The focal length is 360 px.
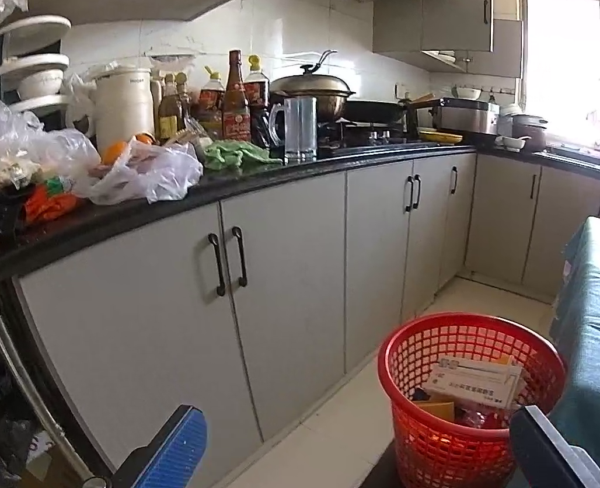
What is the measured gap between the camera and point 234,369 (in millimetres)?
778

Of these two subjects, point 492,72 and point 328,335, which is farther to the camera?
point 492,72

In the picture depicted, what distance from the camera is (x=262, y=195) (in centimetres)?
74.0

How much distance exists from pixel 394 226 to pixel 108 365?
3.179 feet

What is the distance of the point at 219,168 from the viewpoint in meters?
0.756

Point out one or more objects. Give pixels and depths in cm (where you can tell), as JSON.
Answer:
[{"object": "wok", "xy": [311, 91]}, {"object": "red basket", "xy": [472, 412], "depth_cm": 32.4}, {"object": "white printed carton", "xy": [478, 383], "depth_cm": 33.9}]

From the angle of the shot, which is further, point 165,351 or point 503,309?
point 503,309

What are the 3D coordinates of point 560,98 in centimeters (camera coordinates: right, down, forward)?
(156.9, -101.8, 171.3)

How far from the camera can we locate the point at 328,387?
43.77 inches

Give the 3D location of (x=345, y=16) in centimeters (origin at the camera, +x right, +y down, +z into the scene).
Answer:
(16.8, -114.2, 152.0)

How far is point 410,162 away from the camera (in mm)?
1171

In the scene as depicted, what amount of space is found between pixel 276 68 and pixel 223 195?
2.969 ft

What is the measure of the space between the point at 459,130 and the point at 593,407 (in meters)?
1.817

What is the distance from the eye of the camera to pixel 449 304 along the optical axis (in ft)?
5.402

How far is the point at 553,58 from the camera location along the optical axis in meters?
1.666

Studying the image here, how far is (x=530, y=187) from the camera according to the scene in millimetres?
1532

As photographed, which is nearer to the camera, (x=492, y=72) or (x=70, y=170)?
(x=70, y=170)

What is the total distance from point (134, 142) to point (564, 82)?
2.380 m
